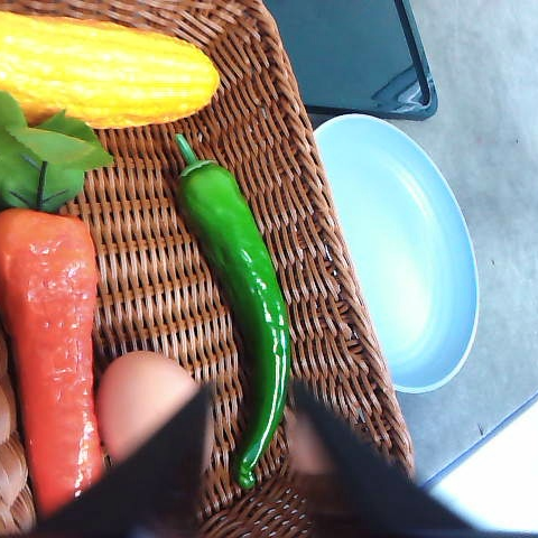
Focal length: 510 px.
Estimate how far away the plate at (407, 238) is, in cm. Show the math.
True span: about 20.1 cm
Opposite edges: (368, 115), (452, 376)
Apparent span = sqrt((452 - 368)^2 + (376 - 115)^2) = 274 px
Depth = focal length * true span / apparent span = 510 * 20.1 / 274 = 37.4 cm
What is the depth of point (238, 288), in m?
0.264
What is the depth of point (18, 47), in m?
0.194
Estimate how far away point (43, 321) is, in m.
0.193
